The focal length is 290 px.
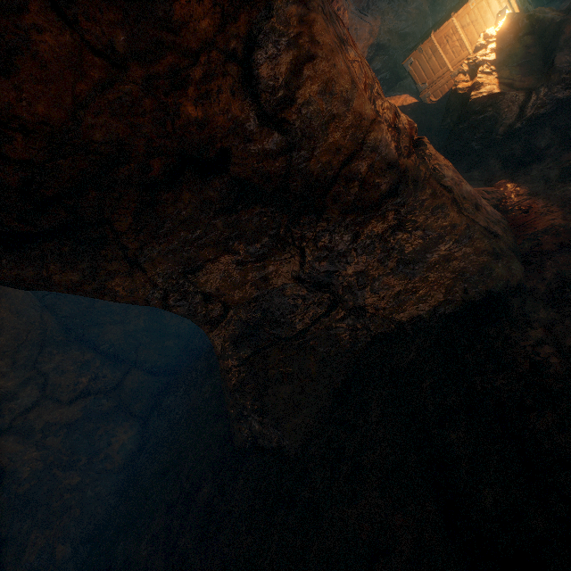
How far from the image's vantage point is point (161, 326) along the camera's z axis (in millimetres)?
10500

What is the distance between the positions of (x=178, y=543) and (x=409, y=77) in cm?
1232

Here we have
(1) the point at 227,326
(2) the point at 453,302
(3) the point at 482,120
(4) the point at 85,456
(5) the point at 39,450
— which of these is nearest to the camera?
(2) the point at 453,302

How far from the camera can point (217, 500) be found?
3.50 metres

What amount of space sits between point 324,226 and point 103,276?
8.09ft

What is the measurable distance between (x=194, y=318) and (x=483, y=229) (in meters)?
3.36

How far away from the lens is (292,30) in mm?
2064

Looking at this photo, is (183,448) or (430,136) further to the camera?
(430,136)

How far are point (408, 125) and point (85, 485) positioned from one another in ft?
26.6

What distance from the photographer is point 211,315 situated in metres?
3.64

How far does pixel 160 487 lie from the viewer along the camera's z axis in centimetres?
472

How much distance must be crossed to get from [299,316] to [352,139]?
2.11 m

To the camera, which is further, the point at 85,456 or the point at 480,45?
the point at 85,456

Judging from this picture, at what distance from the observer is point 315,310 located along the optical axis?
363cm

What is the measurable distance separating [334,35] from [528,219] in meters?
2.66

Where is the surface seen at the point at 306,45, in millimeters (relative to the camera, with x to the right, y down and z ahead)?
(151, -1732, 2057)

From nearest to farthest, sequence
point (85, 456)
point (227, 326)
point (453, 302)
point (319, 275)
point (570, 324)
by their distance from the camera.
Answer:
point (570, 324)
point (453, 302)
point (319, 275)
point (227, 326)
point (85, 456)

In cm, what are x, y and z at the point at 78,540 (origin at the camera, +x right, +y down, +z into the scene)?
(-363, 446, 500)

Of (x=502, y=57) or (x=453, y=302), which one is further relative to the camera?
(x=502, y=57)

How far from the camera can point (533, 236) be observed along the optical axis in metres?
2.83

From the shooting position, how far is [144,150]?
2.22 meters

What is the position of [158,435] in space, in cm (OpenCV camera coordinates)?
(-290, 343, 651)

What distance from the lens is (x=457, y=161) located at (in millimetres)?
5449
